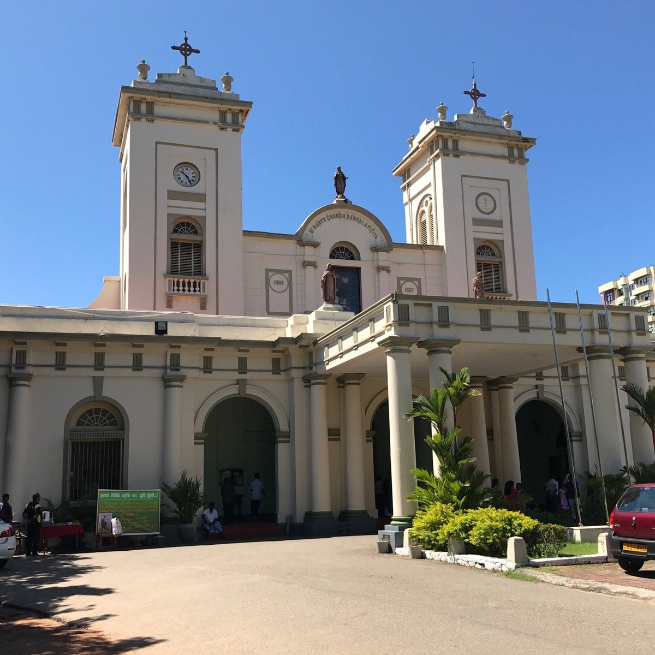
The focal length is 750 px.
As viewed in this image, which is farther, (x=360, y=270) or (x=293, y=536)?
(x=360, y=270)

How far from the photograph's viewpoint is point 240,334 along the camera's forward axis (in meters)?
23.2

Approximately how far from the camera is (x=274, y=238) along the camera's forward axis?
28.3 meters

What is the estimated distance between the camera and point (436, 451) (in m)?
15.6

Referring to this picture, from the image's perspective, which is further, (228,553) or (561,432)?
(561,432)

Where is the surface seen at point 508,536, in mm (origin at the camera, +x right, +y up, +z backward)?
(3284, -3788, -13516)

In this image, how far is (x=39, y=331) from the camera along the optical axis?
21.1 meters

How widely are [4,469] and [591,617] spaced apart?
52.7 feet

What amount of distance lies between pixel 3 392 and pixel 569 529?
48.7ft

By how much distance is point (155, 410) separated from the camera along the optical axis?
848 inches

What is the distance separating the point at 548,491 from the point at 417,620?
16.0 metres

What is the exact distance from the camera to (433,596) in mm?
10289

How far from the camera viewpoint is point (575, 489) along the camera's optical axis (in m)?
15.6

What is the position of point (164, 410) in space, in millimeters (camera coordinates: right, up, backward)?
(-4690, -2396, -21500)

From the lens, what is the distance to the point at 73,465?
20.8 m

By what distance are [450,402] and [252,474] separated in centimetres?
1241

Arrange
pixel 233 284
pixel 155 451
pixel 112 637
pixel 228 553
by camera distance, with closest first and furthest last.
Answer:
pixel 112 637 < pixel 228 553 < pixel 155 451 < pixel 233 284

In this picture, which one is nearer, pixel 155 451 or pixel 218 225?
pixel 155 451

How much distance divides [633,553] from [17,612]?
9183 millimetres

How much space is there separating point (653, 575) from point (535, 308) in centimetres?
780

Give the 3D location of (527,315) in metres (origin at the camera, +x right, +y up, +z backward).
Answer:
(4.89, 0.30, -18.30)

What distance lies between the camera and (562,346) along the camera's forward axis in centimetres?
1880

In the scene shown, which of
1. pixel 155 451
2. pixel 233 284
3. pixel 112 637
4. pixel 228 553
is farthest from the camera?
pixel 233 284
